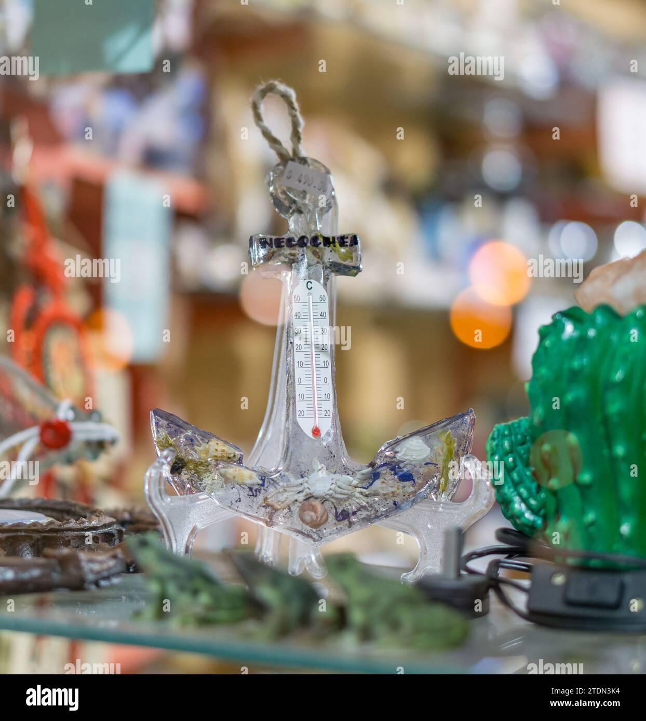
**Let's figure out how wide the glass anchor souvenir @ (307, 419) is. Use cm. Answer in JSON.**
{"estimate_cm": 11.8}

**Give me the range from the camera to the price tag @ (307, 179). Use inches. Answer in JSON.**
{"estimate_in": 22.5}

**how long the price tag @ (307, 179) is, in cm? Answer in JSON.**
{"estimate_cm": 1.9}

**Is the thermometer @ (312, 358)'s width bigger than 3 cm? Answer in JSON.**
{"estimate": false}

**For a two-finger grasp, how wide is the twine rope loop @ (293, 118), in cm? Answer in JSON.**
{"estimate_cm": 1.8}

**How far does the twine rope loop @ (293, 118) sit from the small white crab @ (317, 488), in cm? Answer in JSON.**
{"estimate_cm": 14.7}

